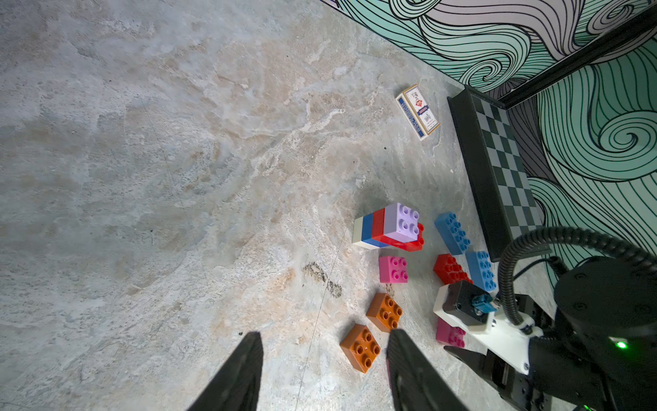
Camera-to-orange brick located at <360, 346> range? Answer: ~250 millimetres
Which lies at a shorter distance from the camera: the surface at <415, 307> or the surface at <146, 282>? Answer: The surface at <146, 282>
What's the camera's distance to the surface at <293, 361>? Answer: ~232 millimetres
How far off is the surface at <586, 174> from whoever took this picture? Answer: ~580 millimetres
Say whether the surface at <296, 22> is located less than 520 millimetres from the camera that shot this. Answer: Yes
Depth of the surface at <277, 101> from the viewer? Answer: ~305 millimetres
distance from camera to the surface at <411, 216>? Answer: ~264 millimetres
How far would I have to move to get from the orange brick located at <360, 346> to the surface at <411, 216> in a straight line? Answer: ~146 millimetres
